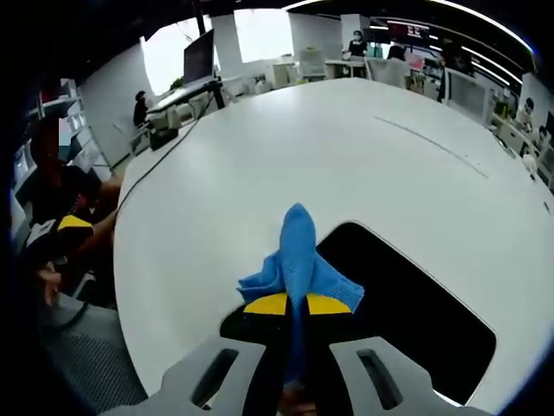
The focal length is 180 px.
Question: Does the spot at (198, 293) fall at a range of less than 4 inches from the camera? True or false?
Answer: false

Question: The spot at (423, 239) vs the spot at (220, 113): is the first one farther from the camera? True or false?
Answer: false

Question: What's the range from the camera to the spot at (233, 74)?
Answer: about 141 inches

Question: Is the spot at (243, 65) located more distant from the camera compared to the spot at (216, 81)? True or false?
Answer: true

Question: The spot at (200, 263) to the spot at (216, 81), how far?
Answer: about 28 inches

Question: how far away is the spot at (200, 263) from the camera in this shot
Answer: about 6 inches

